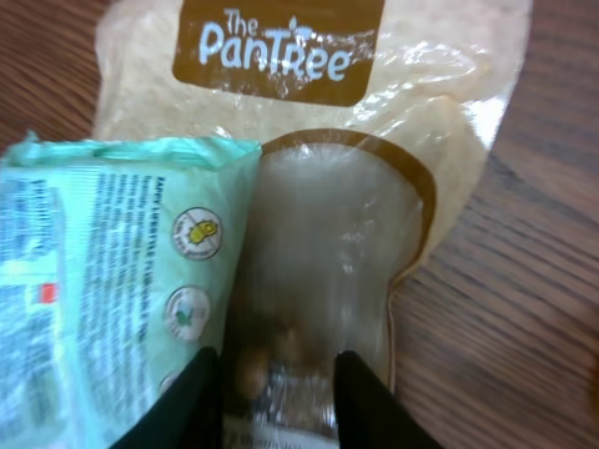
Input: How much more depth does point <469, 336> have than point <125, 186>? No need to be exact. Say it as you would aloud.
Output: four centimetres
Input: Who's farther from the camera here, point <169, 233> or point <355, 207>?
Output: point <355, 207>
Input: how far away is point <342, 311> from point <533, 18>
No need to be exact. Say it as you would aloud.
Output: twelve centimetres
Input: Any idea how far point <61, 220> is from point <469, 336>? No need to be exact. Say it as you would aloud.
Output: thirteen centimetres
Input: How much distance separates the camera from point <533, 18>? No need to be exact. Say it as you would aloud.
Output: fourteen centimetres
Input: What's the depth to point <61, 220>? No need to be exact. Say it as you would aloud.
Output: ten centimetres
Input: Please tell me the depth of point <342, 311> as seen from the camera. No need to be exact. Say it as you would aloud.
Output: twelve centimetres
Input: dist point <169, 233> to point <355, 207>? No need to be exact. Say it as you would aloud.
Output: six centimetres
